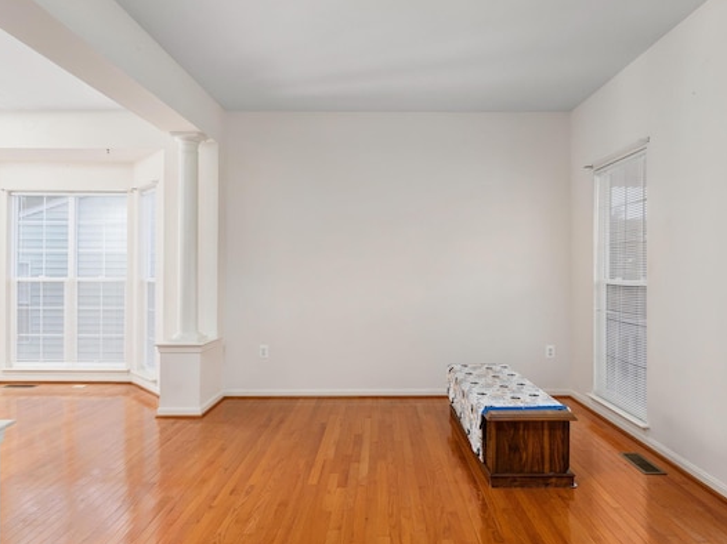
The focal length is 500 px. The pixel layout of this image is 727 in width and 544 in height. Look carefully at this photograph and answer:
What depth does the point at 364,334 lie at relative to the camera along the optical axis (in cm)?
519

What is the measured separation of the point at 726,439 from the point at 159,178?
5207 millimetres

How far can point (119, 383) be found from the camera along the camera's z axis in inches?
230

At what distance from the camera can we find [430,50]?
371 centimetres

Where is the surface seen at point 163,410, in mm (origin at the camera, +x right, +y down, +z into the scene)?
(-1773, 1237, 4534)

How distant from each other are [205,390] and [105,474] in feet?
4.83

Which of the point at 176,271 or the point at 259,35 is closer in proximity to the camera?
the point at 259,35

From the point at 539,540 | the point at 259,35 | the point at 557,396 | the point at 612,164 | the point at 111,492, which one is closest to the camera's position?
the point at 539,540

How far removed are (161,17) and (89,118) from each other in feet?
7.60

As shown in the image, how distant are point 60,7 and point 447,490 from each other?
3302 millimetres

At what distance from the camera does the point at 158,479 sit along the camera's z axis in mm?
3161

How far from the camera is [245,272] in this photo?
524 cm

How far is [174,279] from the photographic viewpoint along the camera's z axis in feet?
16.8

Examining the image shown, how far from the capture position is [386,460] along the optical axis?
3.43 m

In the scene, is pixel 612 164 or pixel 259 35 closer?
pixel 259 35

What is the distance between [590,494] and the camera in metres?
2.86

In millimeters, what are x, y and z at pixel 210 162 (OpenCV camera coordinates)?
(-1511, -1091, 5053)

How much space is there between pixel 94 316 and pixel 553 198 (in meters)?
5.32

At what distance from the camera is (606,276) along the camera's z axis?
14.7 feet

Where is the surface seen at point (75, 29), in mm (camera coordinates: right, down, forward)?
(-1496, -1262, 2677)

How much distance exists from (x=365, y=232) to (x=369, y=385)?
159cm

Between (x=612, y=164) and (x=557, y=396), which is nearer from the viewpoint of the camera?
(x=612, y=164)

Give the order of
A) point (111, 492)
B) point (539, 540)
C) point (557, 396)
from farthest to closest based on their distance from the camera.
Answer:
point (557, 396)
point (111, 492)
point (539, 540)
